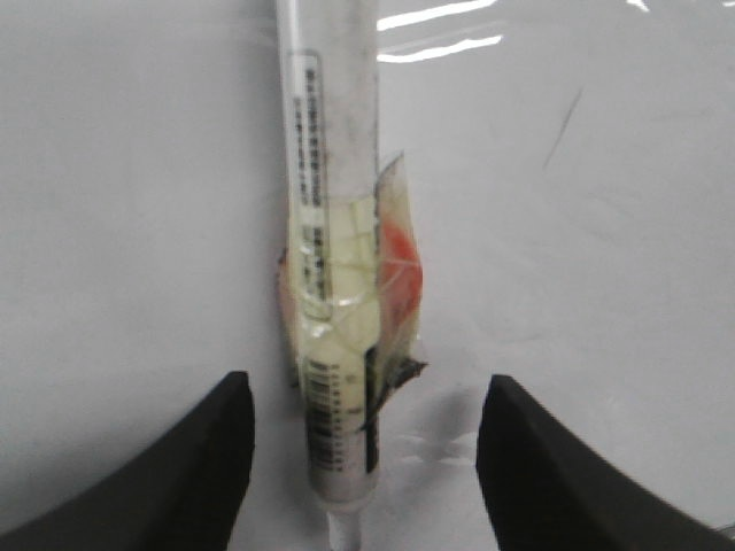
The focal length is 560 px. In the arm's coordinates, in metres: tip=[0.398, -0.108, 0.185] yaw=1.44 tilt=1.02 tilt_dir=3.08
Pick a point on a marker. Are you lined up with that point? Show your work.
Marker: pixel (333, 230)
Where the gripper would land, going straight down: (366, 413)
Error right in the picture ≈ -0.003 m
Error up in the picture ≈ 0.013 m
Picture right, in the arm's axes = (cos(yaw), sin(yaw)) = (cos(1.44), sin(1.44)) = (0.130, 0.991)
Picture up, in the arm's axes = (-sin(yaw), cos(yaw)) = (-0.991, 0.130)
Move = error right × picture right + error up × picture up = -0.003 × (0.130, 0.991) + 0.013 × (-0.991, 0.130) = (-0.013, -0.001) m
Target = tip + move = (0.398, -0.108) + (-0.013, -0.001) = (0.385, -0.109) m
Length of the move = √((-0.013)² + (-0.001)²) = 0.013 m
Lined up (within 0.02 m)? 0.013 < 0.02, so yes
